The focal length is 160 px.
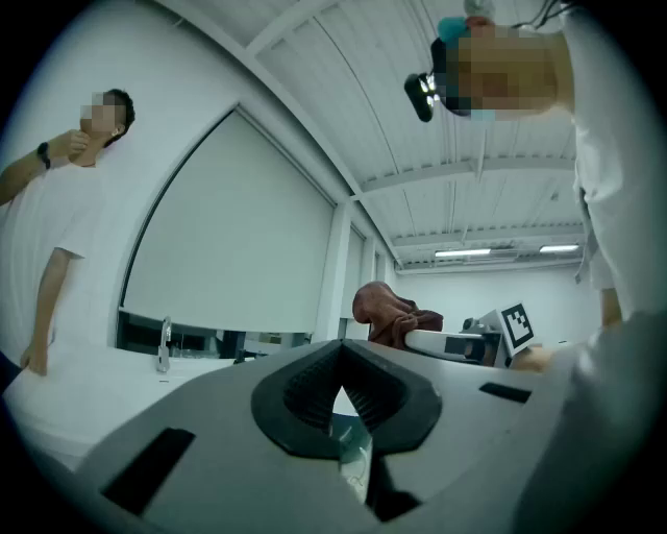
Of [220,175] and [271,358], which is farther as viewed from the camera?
[220,175]

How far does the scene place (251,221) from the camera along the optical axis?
1.043 m

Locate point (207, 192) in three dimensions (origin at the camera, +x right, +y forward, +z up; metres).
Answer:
(-0.794, 0.771, 0.453)

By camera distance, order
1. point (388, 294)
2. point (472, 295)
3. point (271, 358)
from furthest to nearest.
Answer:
point (472, 295), point (388, 294), point (271, 358)

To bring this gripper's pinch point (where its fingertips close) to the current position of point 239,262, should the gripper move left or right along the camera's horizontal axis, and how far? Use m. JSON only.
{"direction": "left", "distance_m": 0.652}

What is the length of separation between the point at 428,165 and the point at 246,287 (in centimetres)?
222.7

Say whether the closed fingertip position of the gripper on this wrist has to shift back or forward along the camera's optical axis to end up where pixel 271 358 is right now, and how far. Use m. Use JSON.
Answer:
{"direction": "back", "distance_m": 0.030}

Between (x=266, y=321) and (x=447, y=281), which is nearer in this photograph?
(x=266, y=321)

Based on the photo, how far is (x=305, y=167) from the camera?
1464 millimetres

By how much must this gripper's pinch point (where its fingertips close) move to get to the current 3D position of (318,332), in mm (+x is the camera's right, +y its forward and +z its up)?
(-192, 1472, -654)

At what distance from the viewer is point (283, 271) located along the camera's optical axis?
128.8cm

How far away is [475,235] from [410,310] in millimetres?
3489

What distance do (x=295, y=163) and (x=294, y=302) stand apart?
135.1cm

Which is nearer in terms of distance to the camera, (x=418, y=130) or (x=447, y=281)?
(x=418, y=130)

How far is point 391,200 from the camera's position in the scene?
2.236 m

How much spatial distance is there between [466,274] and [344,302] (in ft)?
11.062

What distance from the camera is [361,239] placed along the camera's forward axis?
2765mm

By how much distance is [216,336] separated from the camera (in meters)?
1.184

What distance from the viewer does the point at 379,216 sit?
2597mm

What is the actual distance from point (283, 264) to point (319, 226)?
0.667 metres

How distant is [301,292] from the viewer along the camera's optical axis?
1459 millimetres

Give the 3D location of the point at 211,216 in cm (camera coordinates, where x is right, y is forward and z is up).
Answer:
(-76.5, 79.8, 29.9)

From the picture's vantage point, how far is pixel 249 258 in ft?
3.366

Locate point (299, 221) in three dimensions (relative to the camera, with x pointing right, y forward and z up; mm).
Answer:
(-349, 1472, 421)

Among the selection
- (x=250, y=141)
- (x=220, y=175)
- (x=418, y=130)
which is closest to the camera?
(x=220, y=175)

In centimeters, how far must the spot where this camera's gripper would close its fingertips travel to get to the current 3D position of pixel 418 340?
12.0

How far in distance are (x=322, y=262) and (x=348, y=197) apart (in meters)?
0.929
